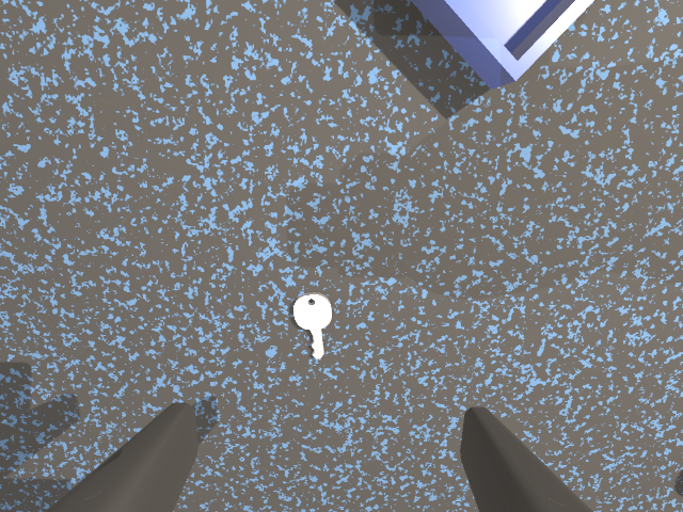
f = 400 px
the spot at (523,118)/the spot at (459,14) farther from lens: The spot at (523,118)
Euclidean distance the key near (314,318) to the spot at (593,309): 16.1cm
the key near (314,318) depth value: 23.0cm
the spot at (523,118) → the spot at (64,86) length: 22.9cm
